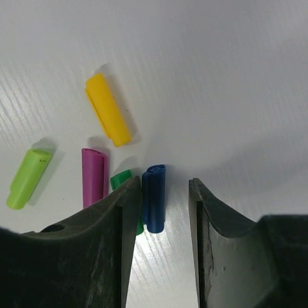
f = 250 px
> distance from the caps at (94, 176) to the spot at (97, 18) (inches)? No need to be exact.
4 in
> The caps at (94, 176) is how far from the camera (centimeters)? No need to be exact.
15 cm
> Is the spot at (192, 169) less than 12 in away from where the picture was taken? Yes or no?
Yes
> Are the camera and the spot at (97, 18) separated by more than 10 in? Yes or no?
No
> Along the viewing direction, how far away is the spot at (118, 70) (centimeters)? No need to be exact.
15 cm
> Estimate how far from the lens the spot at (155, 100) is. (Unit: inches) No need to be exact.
6 in
